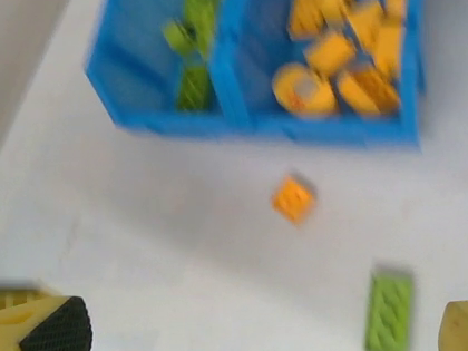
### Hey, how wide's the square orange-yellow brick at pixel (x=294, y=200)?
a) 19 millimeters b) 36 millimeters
b

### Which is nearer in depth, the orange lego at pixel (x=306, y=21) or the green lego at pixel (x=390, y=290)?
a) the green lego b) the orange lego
a

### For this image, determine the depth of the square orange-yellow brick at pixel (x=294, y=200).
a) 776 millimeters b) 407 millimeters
b

